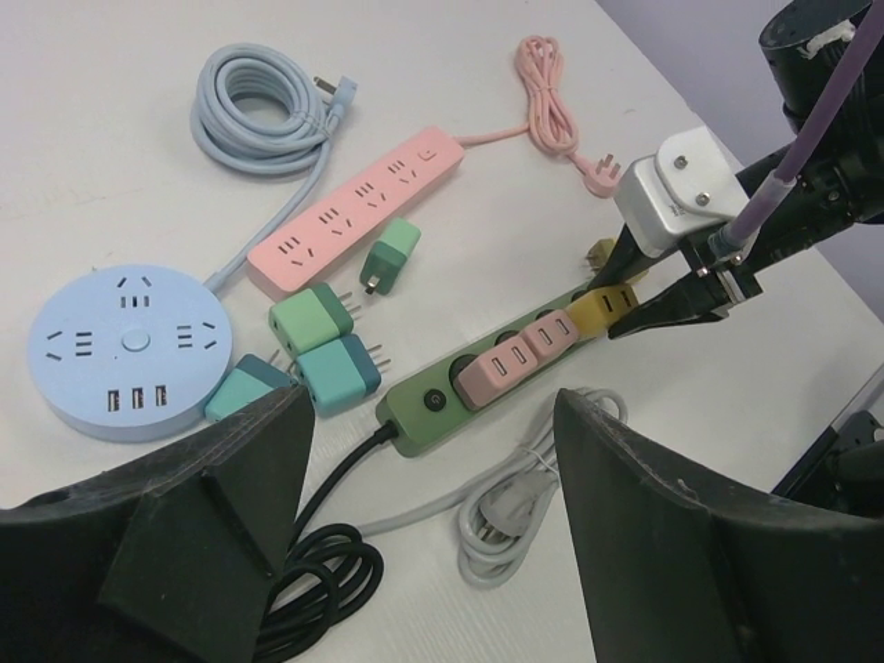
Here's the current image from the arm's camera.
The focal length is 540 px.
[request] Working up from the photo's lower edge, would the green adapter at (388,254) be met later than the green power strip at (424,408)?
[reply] yes
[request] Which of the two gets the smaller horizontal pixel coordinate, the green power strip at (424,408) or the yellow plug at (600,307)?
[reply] the green power strip
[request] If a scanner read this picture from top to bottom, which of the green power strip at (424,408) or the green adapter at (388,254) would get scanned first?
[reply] the green adapter
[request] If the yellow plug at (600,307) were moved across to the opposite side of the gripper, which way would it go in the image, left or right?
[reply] left
